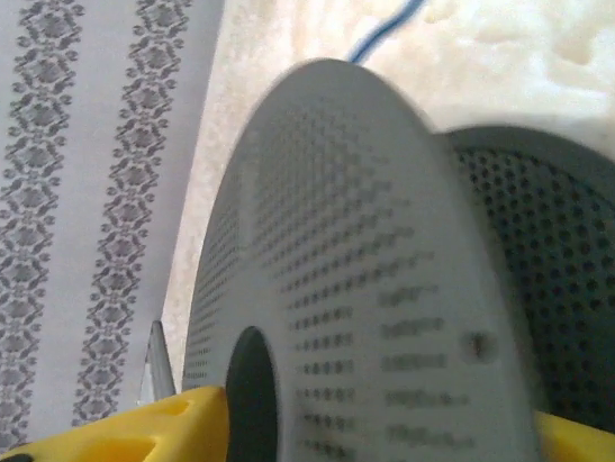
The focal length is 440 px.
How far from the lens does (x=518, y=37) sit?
142mm

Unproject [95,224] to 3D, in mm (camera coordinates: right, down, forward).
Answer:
(-330, -10, 699)

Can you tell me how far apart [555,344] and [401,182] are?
0.067 meters

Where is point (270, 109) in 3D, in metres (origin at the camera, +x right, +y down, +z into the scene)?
(-0.012, -0.039, 0.142)

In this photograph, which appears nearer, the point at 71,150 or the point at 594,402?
the point at 594,402

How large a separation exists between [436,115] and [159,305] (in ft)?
2.282

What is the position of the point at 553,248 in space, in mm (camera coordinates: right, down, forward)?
(63, 5, 110)

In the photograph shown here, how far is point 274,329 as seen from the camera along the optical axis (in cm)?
11.4

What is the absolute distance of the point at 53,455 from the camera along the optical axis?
0.065 metres

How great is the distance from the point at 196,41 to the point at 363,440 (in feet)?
2.328

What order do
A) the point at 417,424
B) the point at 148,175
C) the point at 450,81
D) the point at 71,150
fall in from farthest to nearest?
the point at 148,175
the point at 71,150
the point at 450,81
the point at 417,424

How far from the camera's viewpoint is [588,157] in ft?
0.359

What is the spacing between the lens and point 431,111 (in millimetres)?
178

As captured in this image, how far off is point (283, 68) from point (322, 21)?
61mm

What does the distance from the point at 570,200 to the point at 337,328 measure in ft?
0.231

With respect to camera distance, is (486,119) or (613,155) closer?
(613,155)

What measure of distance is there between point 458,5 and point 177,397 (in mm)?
171

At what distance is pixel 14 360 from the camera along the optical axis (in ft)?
2.327

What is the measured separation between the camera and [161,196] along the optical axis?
2.374 ft

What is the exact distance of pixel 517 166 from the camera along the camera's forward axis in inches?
4.94

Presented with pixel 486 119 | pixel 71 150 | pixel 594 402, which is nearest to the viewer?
pixel 594 402

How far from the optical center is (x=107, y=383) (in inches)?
30.62

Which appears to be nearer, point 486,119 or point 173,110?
point 486,119
